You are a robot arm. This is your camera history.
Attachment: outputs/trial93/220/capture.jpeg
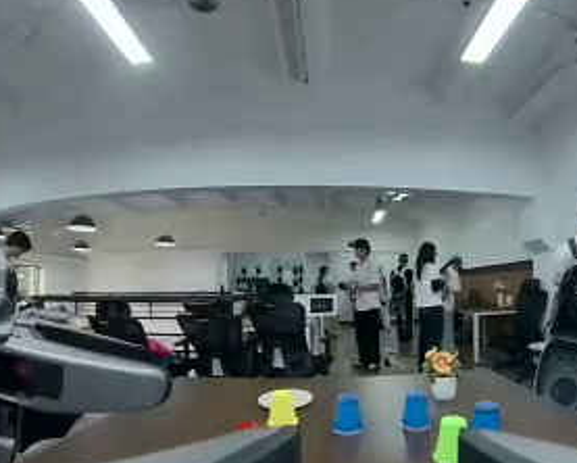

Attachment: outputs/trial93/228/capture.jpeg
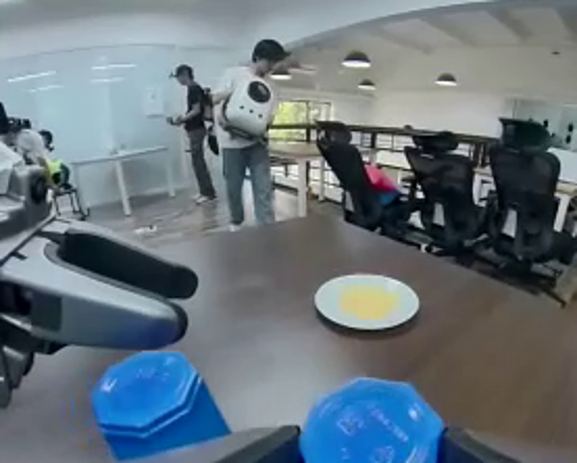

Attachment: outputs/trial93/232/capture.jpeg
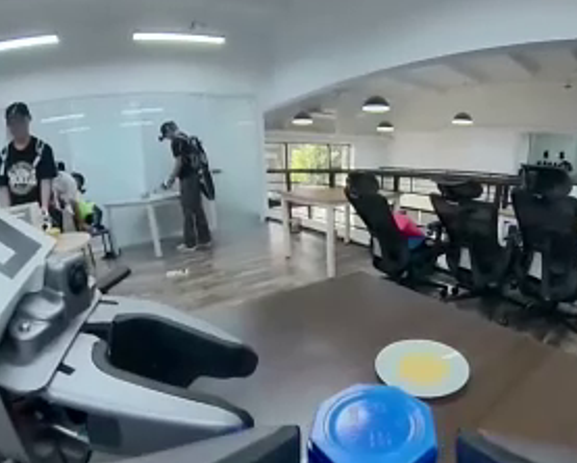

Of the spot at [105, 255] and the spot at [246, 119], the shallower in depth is the spot at [105, 255].
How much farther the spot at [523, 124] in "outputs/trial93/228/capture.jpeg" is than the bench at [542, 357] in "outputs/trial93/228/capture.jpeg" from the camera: 0.97 metres.
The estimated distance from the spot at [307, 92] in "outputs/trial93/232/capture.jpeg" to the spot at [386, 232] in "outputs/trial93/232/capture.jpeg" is 3.40 metres.
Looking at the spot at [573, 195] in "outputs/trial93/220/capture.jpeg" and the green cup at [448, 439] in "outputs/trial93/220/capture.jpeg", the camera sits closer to the green cup at [448, 439] in "outputs/trial93/220/capture.jpeg".
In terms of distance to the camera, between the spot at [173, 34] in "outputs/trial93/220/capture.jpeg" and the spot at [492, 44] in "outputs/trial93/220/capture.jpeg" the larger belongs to the spot at [173, 34] in "outputs/trial93/220/capture.jpeg".
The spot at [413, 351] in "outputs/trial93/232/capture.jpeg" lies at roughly 0.49 metres from the camera.
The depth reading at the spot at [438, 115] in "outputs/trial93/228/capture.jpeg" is 4.88 metres.
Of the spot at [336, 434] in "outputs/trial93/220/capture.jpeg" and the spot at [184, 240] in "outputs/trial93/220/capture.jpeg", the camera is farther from the spot at [184, 240] in "outputs/trial93/220/capture.jpeg".
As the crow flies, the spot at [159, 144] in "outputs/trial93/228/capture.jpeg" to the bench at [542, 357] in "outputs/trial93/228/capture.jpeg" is 5.78 metres.
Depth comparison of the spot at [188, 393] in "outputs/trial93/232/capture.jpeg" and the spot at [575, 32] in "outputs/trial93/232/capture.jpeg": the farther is the spot at [575, 32] in "outputs/trial93/232/capture.jpeg".
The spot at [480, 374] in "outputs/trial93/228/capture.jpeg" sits 0.28 metres from the camera.
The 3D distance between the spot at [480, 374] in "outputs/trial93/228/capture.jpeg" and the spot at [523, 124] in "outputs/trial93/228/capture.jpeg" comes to 1.52 metres.
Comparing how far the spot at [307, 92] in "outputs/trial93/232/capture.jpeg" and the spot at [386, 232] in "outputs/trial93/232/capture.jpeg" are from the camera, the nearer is the spot at [386, 232] in "outputs/trial93/232/capture.jpeg".
